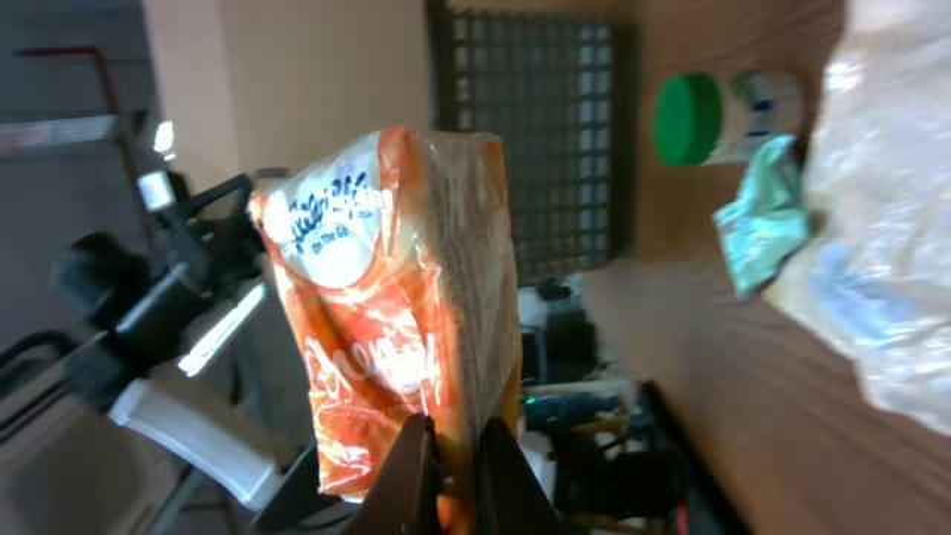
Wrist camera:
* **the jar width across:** 2.3 inches
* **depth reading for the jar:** 12.6 inches
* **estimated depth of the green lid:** 12.9 inches
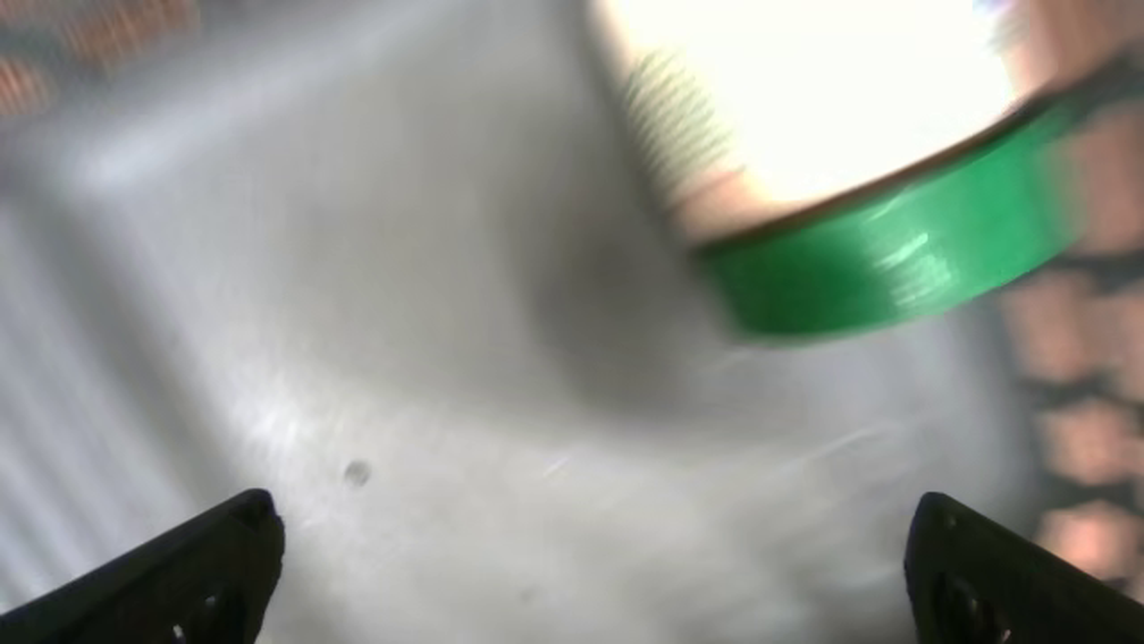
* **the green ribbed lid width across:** 0.9 inches
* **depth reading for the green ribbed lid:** 3.9 inches
